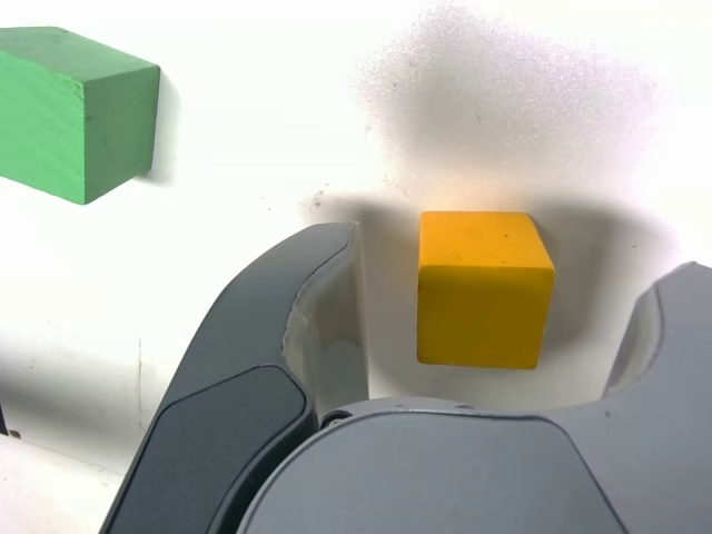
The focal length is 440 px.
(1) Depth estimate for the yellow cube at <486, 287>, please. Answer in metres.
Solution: 0.118 m.
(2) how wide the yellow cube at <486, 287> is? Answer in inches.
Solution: Something like 1.4 in.
